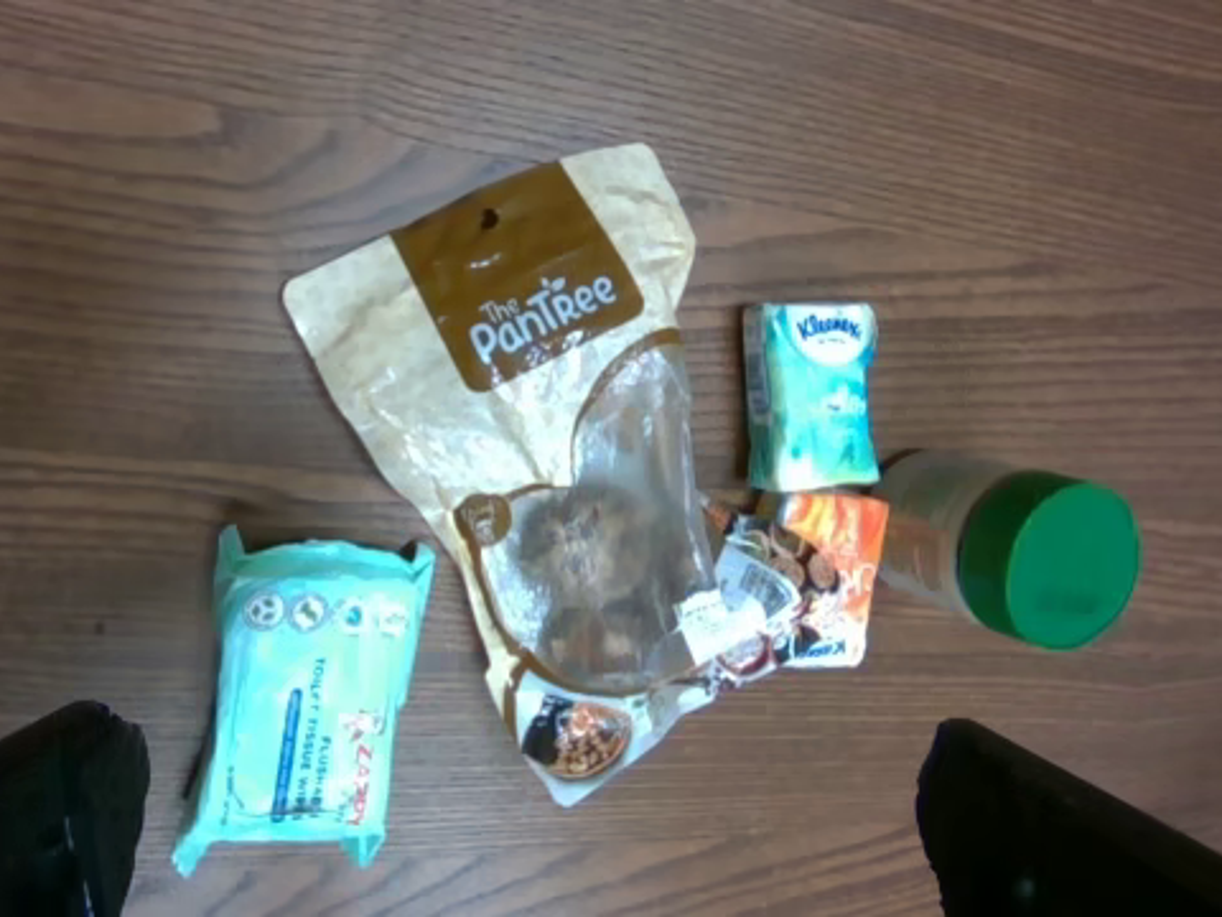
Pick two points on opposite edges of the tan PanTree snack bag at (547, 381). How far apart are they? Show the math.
Physical span ≈ 20.8 cm
Endpoints: (455, 202), (709, 692)
Span in pixels = sqrt((709 - 455)^2 + (692 - 202)^2) = 552 px
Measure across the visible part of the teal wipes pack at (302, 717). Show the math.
Physical span ≈ 10.8 cm
Endpoints: (285, 840), (328, 543)
Span in pixels = sqrt((328 - 285)^2 + (840 - 543)^2) = 300 px
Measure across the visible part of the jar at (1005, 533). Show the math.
Physical span ≈ 6.0 cm
Endpoints: (981, 622), (1023, 470)
Span in pixels = sqrt((1023 - 981)^2 + (622 - 470)^2) = 158 px
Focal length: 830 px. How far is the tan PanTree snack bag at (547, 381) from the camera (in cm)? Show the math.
Distance from the camera = focal length * physical span / span in pixels = 830 * 20.8 / 552 = 31.3 cm
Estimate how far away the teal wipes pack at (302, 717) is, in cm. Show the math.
Distance from the camera = focal length * physical span / span in pixels = 830 * 10.8 / 300 = 29.9 cm
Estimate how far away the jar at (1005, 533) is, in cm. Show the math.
Distance from the camera = focal length * physical span / span in pixels = 830 * 6.0 / 158 = 31.5 cm
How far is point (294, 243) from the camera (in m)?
0.293
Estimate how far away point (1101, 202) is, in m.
0.391
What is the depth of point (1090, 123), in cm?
38.3
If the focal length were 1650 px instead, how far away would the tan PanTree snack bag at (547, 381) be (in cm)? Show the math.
Distance from the camera = focal length * physical span / span in pixels = 1650 * 20.8 / 552 = 62.2 cm
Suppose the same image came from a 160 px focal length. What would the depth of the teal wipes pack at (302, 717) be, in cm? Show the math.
Distance from the camera = focal length * physical span / span in pixels = 160 * 10.8 / 300 = 5.8 cm
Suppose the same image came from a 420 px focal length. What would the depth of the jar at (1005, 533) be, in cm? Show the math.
Distance from the camera = focal length * physical span / span in pixels = 420 * 6.0 / 158 = 15.9 cm
